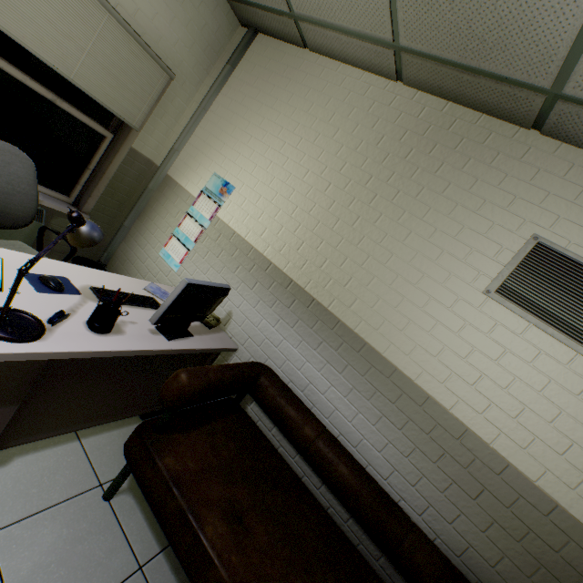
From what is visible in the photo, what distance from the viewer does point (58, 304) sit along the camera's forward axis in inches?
57.8

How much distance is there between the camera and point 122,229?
3236 mm

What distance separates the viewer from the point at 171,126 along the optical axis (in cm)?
320

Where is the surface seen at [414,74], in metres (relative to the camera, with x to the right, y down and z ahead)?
(0.87, -1.54, 2.07)

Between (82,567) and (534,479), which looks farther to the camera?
(534,479)

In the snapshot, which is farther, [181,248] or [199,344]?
[181,248]

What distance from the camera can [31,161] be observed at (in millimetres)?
2082

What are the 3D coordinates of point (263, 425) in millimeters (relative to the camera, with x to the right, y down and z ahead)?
(-214, 1034, 2242)

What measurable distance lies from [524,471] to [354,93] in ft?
9.26

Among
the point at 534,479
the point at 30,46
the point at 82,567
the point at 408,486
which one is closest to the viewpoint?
the point at 82,567

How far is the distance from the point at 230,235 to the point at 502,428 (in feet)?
7.91

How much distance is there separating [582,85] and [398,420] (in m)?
2.03

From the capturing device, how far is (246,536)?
1.46 m

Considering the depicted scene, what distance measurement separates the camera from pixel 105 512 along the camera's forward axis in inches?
64.7

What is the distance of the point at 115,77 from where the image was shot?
101 inches

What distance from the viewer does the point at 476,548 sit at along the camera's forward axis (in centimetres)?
162

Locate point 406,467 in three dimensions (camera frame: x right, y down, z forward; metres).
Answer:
(0.72, 1.10, 1.81)

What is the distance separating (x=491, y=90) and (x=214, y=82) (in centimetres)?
254

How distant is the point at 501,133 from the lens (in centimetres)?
190

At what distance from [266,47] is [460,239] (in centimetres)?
264

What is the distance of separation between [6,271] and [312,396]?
190 centimetres

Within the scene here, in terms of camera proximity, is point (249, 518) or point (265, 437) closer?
point (249, 518)

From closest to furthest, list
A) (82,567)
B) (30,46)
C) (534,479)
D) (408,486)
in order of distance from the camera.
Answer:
(82,567)
(534,479)
(408,486)
(30,46)
